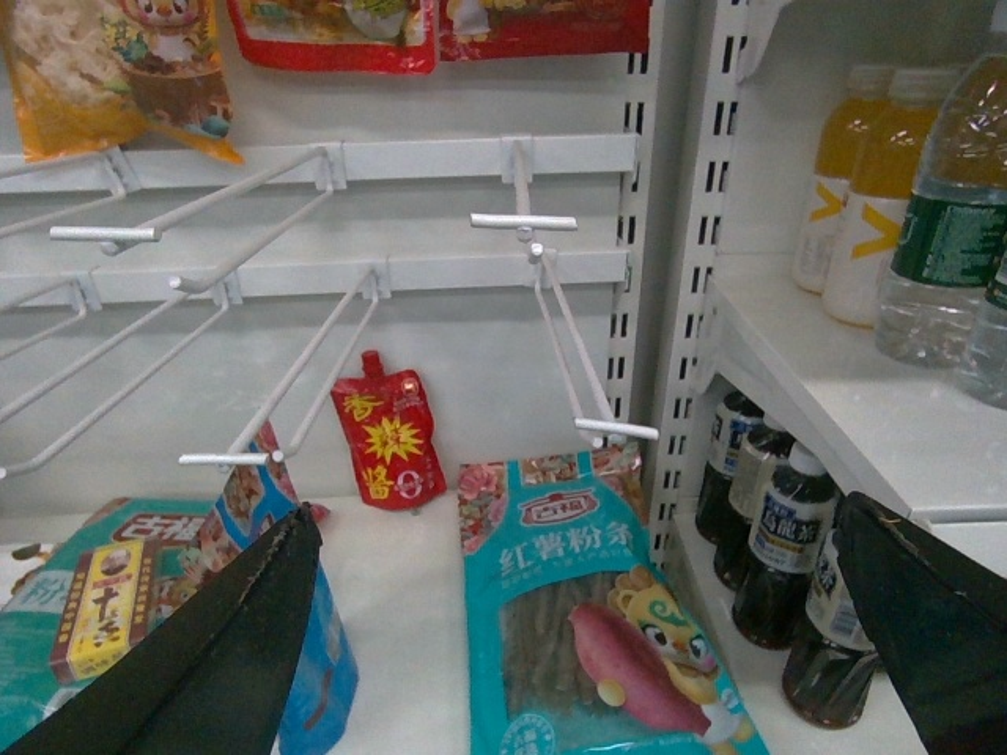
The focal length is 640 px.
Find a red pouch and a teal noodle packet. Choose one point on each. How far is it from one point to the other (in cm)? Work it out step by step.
Red pouch: pixel (381, 449), depth ≈ 66.0 cm
Teal noodle packet: pixel (590, 631), depth ≈ 48.3 cm
Offset across the image ≈ 23.3 cm
Depth offset = 66.0 - 48.3 = 17.7 cm
Total distance = √(offset across the image² + depth offset²) = √(23.3² + 17.7²) = 29.3 cm
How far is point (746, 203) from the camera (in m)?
0.58
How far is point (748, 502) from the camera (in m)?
0.59
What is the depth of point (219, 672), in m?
0.07
